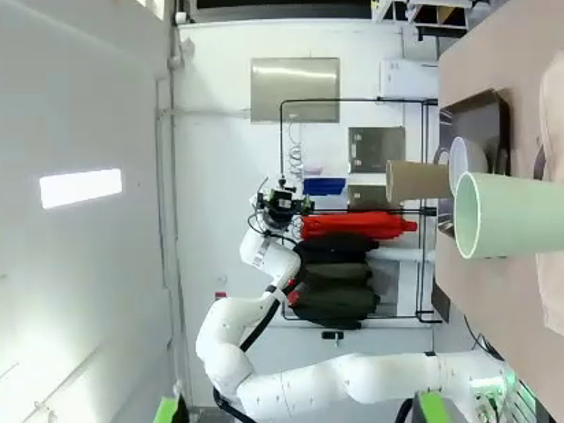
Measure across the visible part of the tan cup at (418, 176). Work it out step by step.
Real size ≈ 7.1 cm
Edges: (418, 163), (418, 199)
Size in the image = 199 − 163 = 36 px
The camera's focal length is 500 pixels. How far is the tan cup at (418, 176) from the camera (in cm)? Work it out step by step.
Distance from the camera = focal length × real size / size in the image = 500 × 7.1 / 36 = 98.6 cm
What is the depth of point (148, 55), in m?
3.748
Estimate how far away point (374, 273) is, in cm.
469.6
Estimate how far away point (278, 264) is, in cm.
135.0
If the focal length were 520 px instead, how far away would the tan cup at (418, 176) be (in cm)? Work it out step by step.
Distance from the camera = focal length × real size / size in the image = 520 × 7.1 / 36 = 102.6 cm
